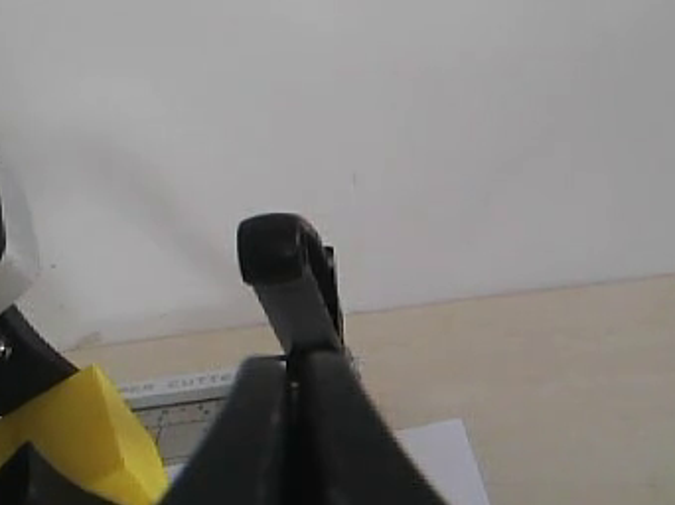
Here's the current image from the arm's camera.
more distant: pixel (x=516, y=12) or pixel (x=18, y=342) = Pixel (x=516, y=12).
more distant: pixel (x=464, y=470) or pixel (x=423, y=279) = Pixel (x=423, y=279).
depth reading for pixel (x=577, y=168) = 650 mm.
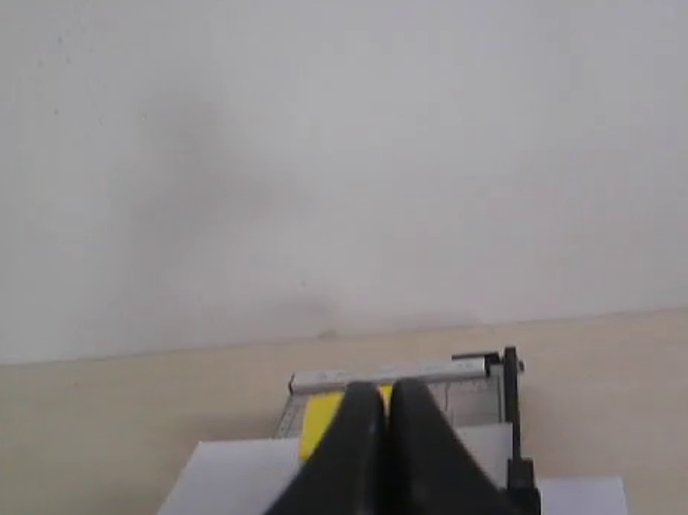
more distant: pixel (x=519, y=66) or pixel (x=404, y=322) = Pixel (x=404, y=322).
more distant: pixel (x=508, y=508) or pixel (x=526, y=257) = Pixel (x=526, y=257).
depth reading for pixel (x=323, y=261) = 733 mm.
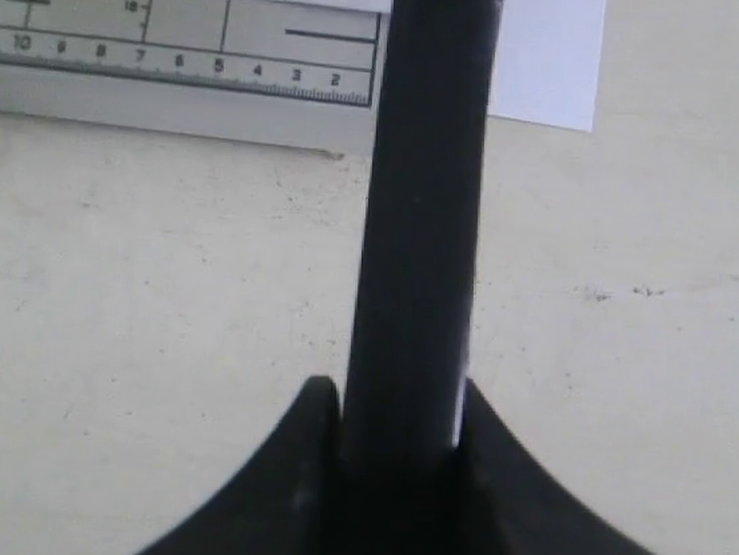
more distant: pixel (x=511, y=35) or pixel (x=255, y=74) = Pixel (x=511, y=35).
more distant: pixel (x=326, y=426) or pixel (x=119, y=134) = Pixel (x=119, y=134).
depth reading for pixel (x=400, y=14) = 100 mm.
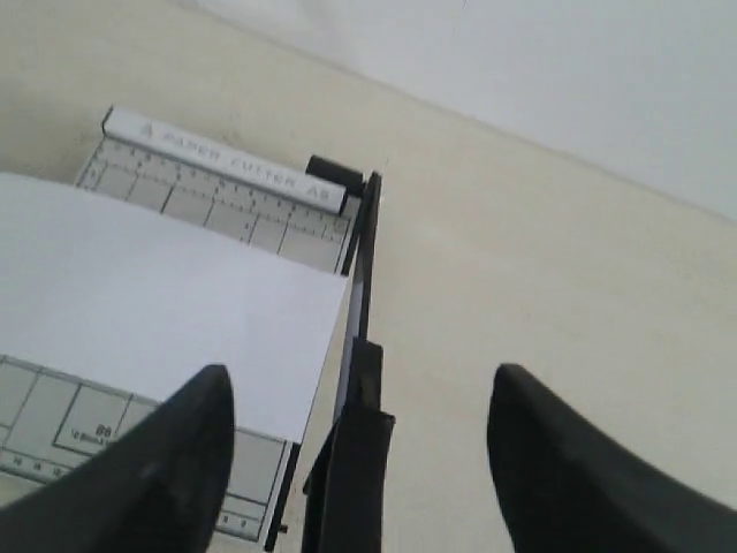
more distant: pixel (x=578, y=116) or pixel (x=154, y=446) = Pixel (x=578, y=116).
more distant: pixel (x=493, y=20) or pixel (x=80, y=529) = Pixel (x=493, y=20).
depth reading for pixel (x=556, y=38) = 404 mm.
